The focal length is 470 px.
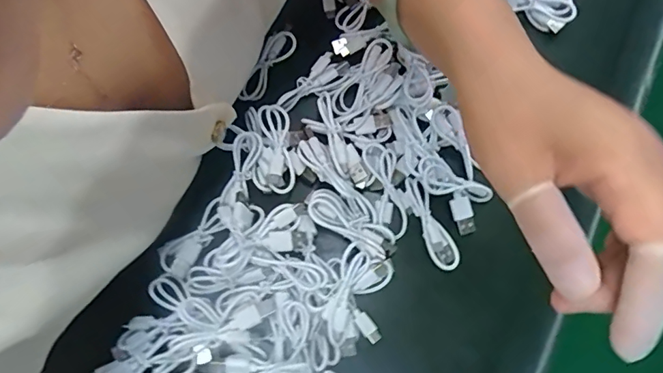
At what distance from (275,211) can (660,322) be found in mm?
243

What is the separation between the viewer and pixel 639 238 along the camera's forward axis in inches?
6.63

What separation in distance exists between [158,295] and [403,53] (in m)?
0.27

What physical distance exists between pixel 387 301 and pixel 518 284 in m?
0.10

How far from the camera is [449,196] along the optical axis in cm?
36.1

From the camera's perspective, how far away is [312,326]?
1.113 feet

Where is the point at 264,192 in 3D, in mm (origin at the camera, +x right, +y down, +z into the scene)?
(-53, 5, 371)

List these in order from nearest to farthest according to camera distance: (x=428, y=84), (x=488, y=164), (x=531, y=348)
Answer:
(x=488, y=164) → (x=531, y=348) → (x=428, y=84)

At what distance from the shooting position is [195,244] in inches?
14.14

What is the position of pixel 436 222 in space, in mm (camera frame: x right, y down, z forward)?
(81, 28, 361)

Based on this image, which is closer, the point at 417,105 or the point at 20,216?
the point at 20,216

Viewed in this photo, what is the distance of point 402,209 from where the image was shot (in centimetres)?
36.6

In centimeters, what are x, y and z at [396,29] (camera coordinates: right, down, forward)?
(4.1, -9.9, 29.6)

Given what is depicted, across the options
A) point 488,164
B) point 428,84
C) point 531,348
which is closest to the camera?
point 488,164

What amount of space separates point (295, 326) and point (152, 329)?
10.7cm

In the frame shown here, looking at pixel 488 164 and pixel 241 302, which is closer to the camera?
pixel 488 164

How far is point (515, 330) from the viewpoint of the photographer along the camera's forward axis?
33.8cm

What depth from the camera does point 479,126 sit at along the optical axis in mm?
205

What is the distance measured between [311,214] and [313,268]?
0.04 meters

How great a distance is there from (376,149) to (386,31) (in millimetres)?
102

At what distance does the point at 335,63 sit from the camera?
1.286 feet

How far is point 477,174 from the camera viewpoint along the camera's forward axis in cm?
36.6

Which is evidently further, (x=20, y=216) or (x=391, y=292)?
(x=391, y=292)
